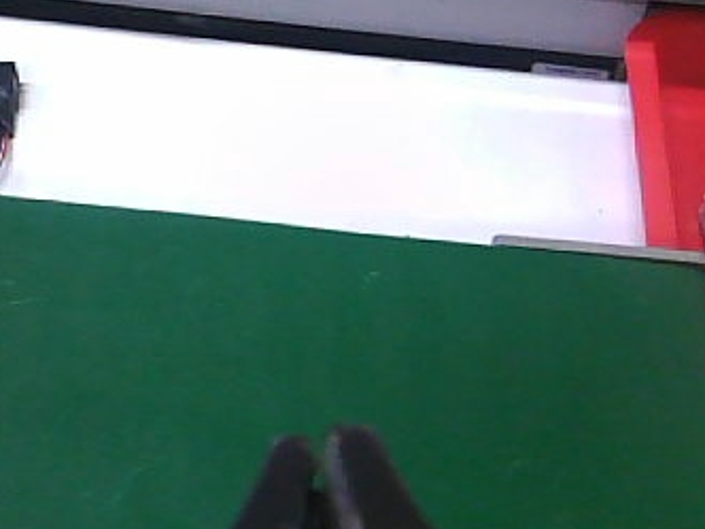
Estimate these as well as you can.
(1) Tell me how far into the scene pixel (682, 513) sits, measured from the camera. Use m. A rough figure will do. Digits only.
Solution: 0.31
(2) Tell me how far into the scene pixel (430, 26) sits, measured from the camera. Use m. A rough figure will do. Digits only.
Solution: 0.52
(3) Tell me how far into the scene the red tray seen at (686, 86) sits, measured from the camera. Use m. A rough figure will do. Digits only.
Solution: 0.52
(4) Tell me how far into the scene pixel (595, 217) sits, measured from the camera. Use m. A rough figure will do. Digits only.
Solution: 0.47
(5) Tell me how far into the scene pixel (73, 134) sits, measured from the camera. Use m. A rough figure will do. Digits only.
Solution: 0.49
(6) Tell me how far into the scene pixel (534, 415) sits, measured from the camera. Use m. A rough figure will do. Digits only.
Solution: 0.33
